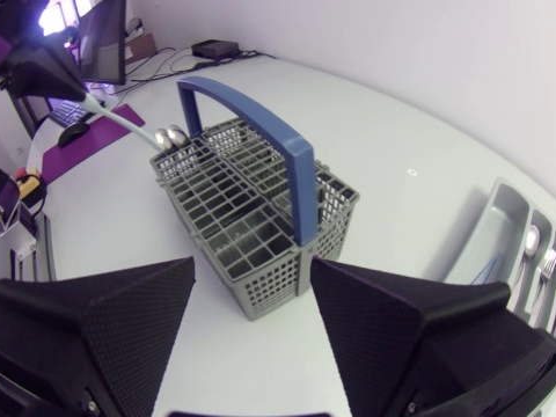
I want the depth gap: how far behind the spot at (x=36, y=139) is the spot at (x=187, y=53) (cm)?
40.7 centimeters.

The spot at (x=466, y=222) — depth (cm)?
35.4 centimeters.

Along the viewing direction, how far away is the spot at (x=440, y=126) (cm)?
53.9 centimeters.

